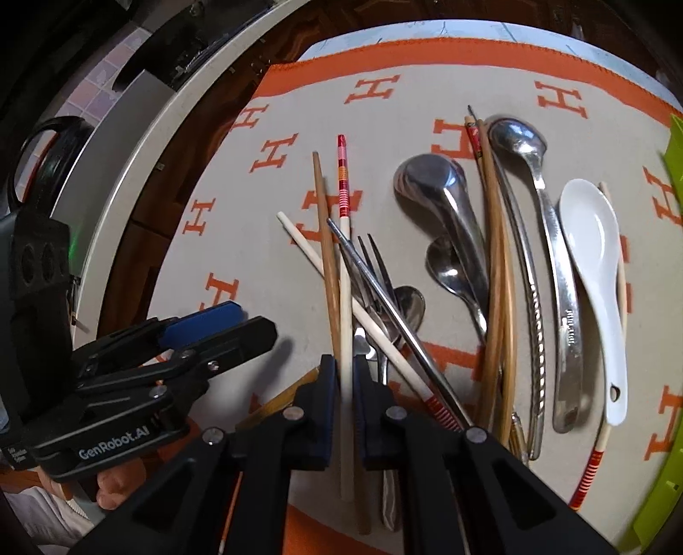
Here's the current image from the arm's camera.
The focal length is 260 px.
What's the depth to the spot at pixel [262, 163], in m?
I'd say 0.221 metres.
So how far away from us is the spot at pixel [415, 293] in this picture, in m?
It's roughly 0.124 metres from the lens.
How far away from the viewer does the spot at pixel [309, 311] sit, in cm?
Maybe 15.5 centimetres.
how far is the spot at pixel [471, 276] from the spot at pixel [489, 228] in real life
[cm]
Just about 2.6 centimetres.
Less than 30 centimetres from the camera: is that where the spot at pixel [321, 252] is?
Yes
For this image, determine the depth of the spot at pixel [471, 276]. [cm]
The camera is 11.0 centimetres from the spot at pixel [471, 276].
